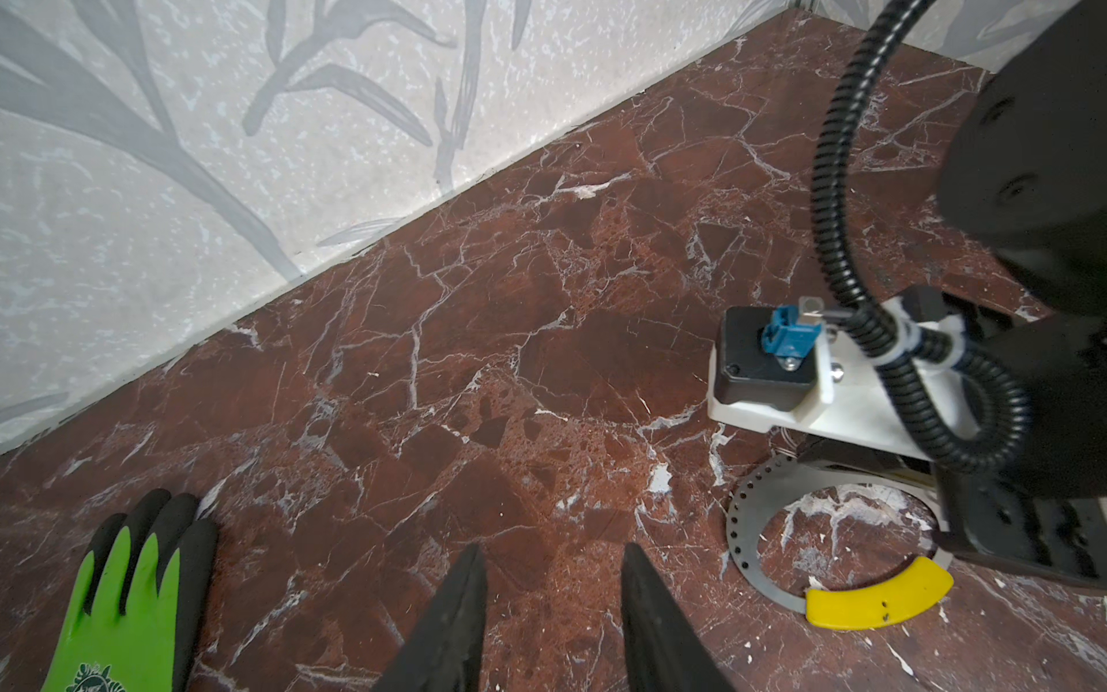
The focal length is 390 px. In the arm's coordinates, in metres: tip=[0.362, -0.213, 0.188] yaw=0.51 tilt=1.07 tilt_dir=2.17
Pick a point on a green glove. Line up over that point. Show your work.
Green glove: pixel (136, 601)
Where the gripper would land: (591, 604)
Error right in the picture ≈ -0.309 m
Error up in the picture ≈ 0.004 m
Picture right, in the arm's axes = (cos(yaw), sin(yaw)) = (cos(0.51), sin(0.51)) = (0.873, 0.488)
Picture up, in the arm's axes = (-sin(yaw), cos(yaw)) = (-0.488, 0.873)
Move = error right × picture right + error up × picture up = -0.309 × (0.873, 0.488) + 0.004 × (-0.488, 0.873) = (-0.272, -0.147) m
New position = tip + move = (0.362, -0.213) + (-0.272, -0.147) = (0.090, -0.360) m
Length of the move = √((-0.272)² + (-0.147)²) = 0.309 m
Lined up before the move (within 0.02 m)? 0.309 ≥ 0.02, so no
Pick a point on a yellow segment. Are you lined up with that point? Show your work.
Yellow segment: pixel (874, 606)
Where the gripper would land: (591, 604)
Error right in the picture ≈ 0.159 m
Error up in the picture ≈ -0.003 m
Picture right, in the arm's axes = (cos(yaw), sin(yaw)) = (cos(0.51), sin(0.51)) = (0.873, 0.488)
Picture up, in the arm's axes = (-sin(yaw), cos(yaw)) = (-0.488, 0.873)
Move = error right × picture right + error up × picture up = 0.159 × (0.873, 0.488) + (-0.003) × (-0.488, 0.873) = (0.140, 0.075) m
New position = tip + move = (0.362, -0.213) + (0.140, 0.075) = (0.502, -0.138) m
Length of the move = √(0.140² + 0.075²) = 0.159 m
Lined up (within 0.02 m)? 0.159 ≥ 0.02, so no
